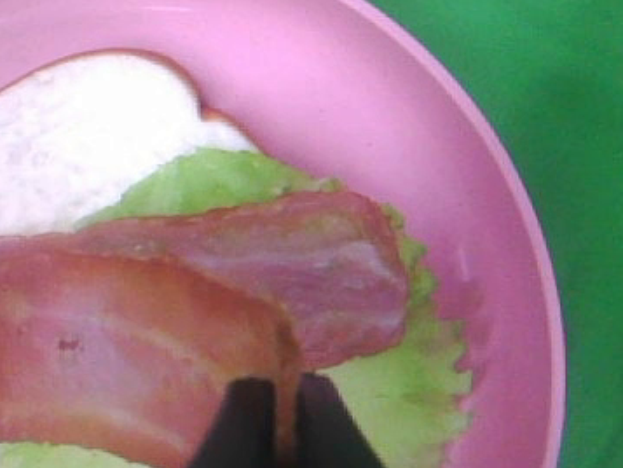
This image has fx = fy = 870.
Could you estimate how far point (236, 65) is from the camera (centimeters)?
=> 22.5 centimeters.
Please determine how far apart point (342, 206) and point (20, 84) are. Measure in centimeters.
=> 8.2 centimeters.
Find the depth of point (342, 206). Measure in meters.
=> 0.209 meters.
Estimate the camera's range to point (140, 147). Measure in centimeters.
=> 20.7 centimeters.
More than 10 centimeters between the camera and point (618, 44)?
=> Yes.
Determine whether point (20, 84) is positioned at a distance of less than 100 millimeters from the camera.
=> No.
